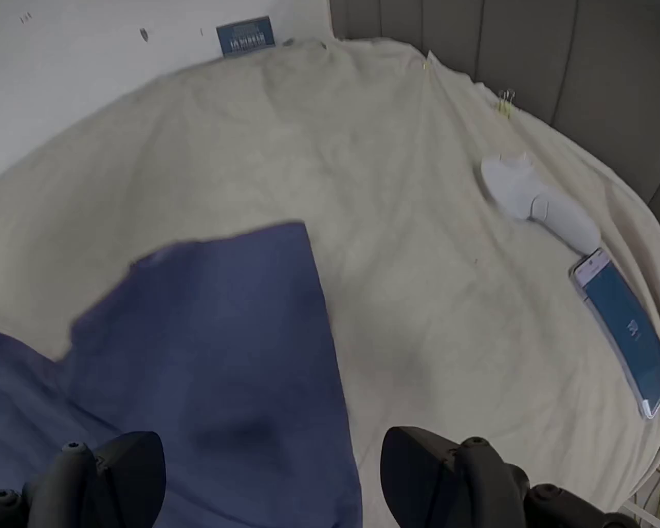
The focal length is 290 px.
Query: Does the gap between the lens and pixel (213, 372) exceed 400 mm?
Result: no
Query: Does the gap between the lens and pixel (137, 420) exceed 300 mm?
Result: no
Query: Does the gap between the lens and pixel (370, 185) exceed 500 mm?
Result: no
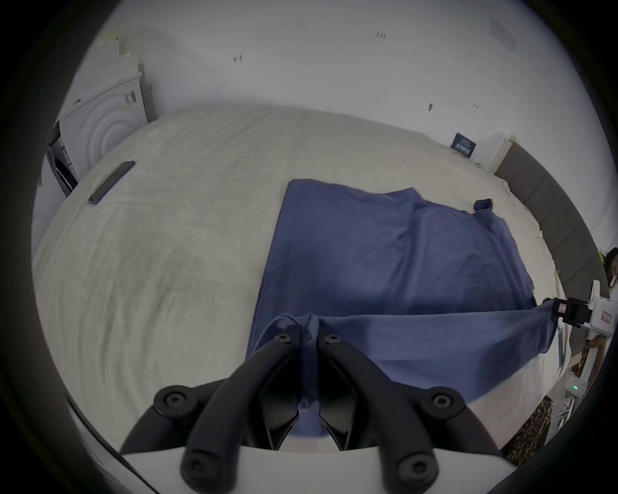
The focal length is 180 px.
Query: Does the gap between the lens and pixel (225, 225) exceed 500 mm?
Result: no
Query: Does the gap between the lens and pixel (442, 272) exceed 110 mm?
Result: yes
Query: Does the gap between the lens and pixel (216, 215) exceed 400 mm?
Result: no
